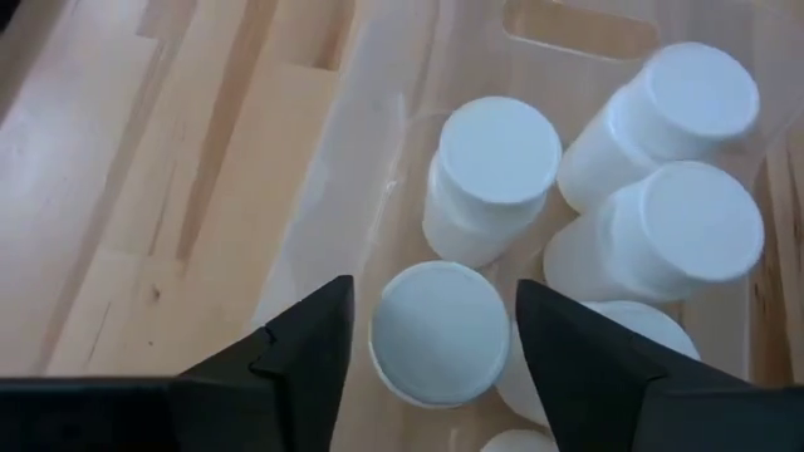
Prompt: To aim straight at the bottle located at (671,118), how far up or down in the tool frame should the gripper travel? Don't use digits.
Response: Up: forty-five millimetres.

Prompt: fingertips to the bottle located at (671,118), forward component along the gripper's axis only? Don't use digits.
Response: Thirty millimetres.

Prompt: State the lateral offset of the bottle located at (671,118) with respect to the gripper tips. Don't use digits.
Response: Right: seventy-one millimetres.

